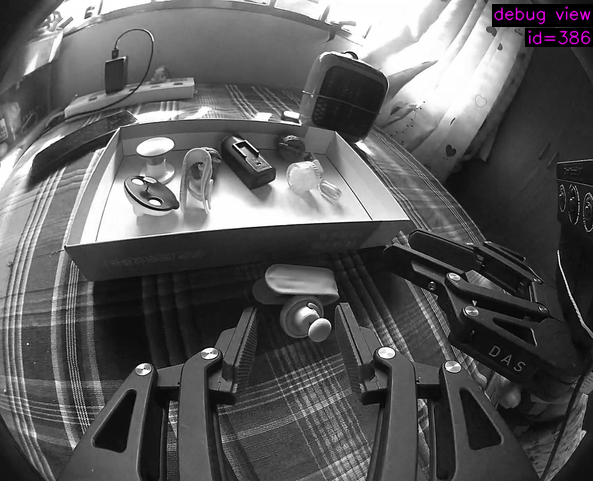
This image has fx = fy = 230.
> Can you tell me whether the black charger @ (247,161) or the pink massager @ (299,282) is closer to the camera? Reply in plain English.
Pretty sure it's the pink massager.
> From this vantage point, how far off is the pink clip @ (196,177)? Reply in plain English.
About 14.9 cm.
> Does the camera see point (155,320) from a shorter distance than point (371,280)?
yes
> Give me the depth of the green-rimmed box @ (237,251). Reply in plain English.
It's roughly 12.9 cm from the lens.
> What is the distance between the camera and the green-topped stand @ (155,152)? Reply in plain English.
Approximately 14.1 cm.
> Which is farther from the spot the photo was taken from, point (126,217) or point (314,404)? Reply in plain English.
Point (126,217) is the farther one.
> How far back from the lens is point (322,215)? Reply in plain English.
I'd say 19.7 cm.
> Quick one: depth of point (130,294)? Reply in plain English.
Depth: 10.9 cm.
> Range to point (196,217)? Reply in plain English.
Roughly 15.4 cm.
